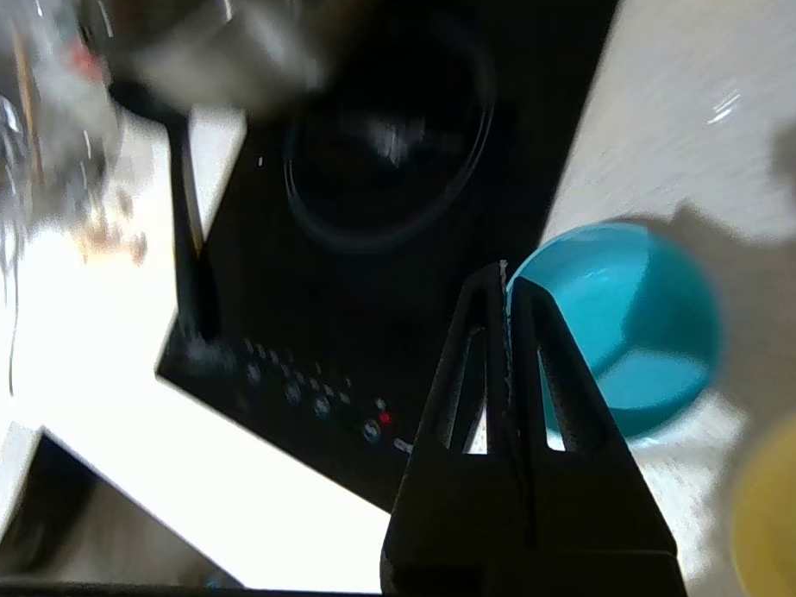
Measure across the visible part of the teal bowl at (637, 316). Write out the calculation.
Physical size ~ 10.5 cm
Edges: (579, 228), (694, 401)
Apparent size = sqrt((694 - 579)**2 + (401 - 228)**2) = 208 px
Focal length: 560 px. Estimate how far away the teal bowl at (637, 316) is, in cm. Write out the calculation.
Distance from the camera = focal length * physical size / apparent size = 560 * 10.5 / 208 = 28.3 cm
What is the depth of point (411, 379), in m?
0.38
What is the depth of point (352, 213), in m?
0.43
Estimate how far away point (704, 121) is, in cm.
32.4
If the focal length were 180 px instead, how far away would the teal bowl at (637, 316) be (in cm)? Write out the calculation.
Distance from the camera = focal length * physical size / apparent size = 180 * 10.5 / 208 = 9.1 cm
